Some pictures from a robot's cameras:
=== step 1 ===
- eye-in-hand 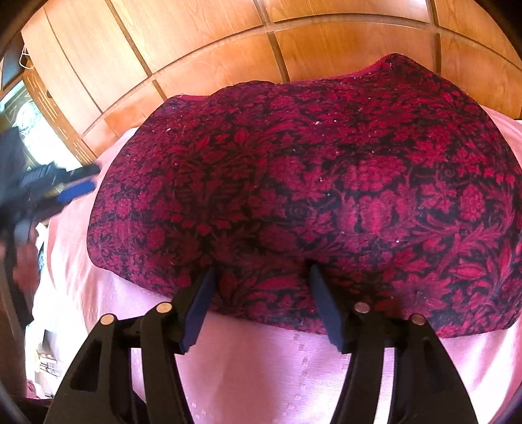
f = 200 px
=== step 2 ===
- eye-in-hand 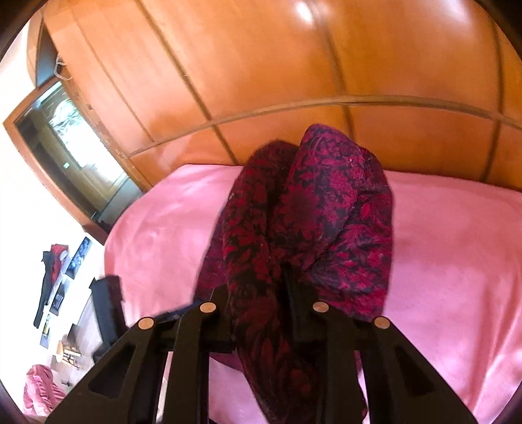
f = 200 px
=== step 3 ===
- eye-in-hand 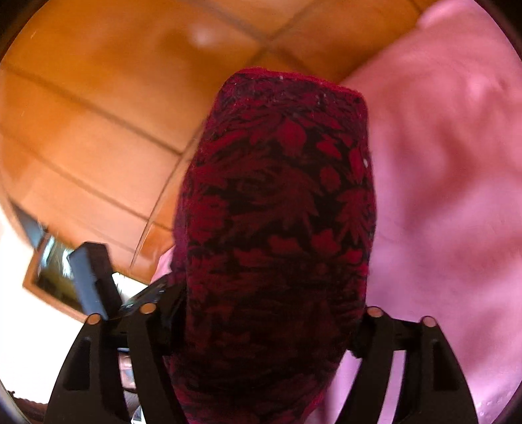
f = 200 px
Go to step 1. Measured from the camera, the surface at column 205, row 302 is 93 millimeters away.
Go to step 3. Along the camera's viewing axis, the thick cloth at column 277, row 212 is 73 millimeters out.
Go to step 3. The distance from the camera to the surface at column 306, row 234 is 72 millimeters.
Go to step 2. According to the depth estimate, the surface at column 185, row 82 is 457 millimeters from the camera.
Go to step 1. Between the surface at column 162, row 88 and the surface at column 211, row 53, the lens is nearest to the surface at column 211, row 53.
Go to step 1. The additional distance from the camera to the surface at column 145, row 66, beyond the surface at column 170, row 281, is 286 millimeters.
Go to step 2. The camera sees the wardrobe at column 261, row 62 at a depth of 342 millimeters.
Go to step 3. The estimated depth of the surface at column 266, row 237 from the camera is 72 millimeters.
